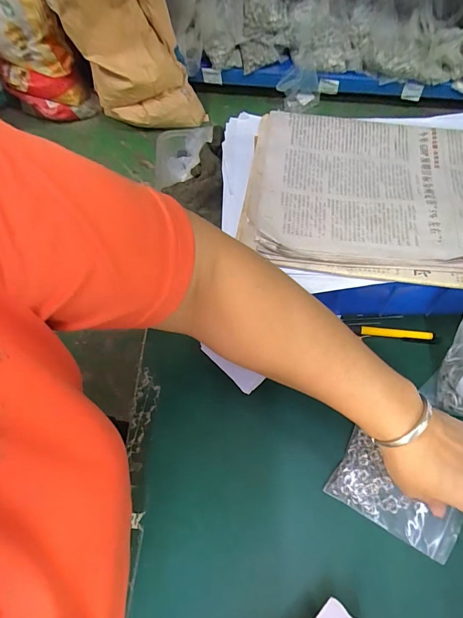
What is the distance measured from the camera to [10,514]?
17.6cm

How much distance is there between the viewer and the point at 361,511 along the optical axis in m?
0.298

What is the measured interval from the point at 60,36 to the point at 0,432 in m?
2.173

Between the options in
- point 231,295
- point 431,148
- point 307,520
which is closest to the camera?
point 231,295

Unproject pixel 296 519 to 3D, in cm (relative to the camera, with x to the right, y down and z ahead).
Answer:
(6.3, 20.1, 30.8)

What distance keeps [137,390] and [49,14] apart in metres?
2.068

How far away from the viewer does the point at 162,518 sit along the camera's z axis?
1.046 feet

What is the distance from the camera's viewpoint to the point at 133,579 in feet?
0.964

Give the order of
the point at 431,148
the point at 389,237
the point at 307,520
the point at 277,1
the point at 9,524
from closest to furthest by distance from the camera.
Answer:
1. the point at 9,524
2. the point at 307,520
3. the point at 389,237
4. the point at 431,148
5. the point at 277,1

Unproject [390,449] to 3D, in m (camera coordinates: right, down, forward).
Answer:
(0.122, 0.109, 0.248)

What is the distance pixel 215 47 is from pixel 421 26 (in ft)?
2.993

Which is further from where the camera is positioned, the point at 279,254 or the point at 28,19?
the point at 28,19

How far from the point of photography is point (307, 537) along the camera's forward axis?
11.76 inches

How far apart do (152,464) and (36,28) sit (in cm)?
212.1

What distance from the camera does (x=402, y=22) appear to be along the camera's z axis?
158.6 cm

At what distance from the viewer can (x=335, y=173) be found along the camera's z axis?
1.257 ft

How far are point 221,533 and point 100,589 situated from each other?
11.8cm

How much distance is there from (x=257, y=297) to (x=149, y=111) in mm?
1924

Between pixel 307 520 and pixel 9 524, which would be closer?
pixel 9 524

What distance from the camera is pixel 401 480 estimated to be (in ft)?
0.829

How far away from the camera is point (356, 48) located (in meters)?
1.609

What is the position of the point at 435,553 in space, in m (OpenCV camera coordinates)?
(0.182, 0.218, 0.271)

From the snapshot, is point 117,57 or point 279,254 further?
point 117,57
